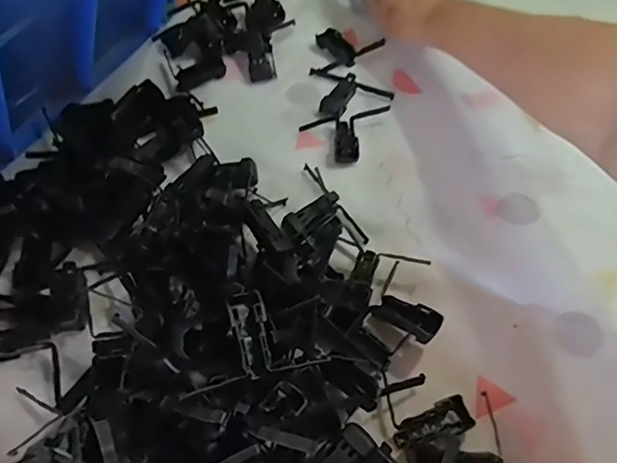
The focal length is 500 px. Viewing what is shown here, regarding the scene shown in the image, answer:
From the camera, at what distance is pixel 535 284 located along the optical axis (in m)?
0.362

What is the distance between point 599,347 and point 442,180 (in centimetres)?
17.2

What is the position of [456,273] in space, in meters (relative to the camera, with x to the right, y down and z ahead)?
(0.111, 0.031, 0.374)

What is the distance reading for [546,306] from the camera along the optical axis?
1.158ft

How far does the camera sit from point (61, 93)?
0.434 metres

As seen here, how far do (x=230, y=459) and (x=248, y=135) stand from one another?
10.75 inches

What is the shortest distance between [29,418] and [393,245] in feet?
0.893

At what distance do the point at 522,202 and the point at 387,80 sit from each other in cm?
18.0

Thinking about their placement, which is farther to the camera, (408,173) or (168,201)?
(408,173)

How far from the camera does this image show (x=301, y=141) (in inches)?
17.35

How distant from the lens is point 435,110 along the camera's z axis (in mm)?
467

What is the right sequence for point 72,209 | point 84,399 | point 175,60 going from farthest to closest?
1. point 175,60
2. point 72,209
3. point 84,399

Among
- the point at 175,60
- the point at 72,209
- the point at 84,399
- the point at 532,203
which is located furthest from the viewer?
the point at 175,60

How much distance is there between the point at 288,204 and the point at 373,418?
17.5 cm

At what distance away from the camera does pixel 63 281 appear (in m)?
0.359

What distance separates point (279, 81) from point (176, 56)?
0.105 meters

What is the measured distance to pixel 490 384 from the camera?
1.064 feet

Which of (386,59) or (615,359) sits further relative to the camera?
(386,59)

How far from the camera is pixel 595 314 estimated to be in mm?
347

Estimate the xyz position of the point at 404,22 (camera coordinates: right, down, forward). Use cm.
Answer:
(8.8, -19.0, 45.4)

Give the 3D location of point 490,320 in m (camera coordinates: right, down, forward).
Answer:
(0.128, 0.062, 0.351)

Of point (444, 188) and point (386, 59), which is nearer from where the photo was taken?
point (444, 188)

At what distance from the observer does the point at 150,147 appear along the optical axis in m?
0.415
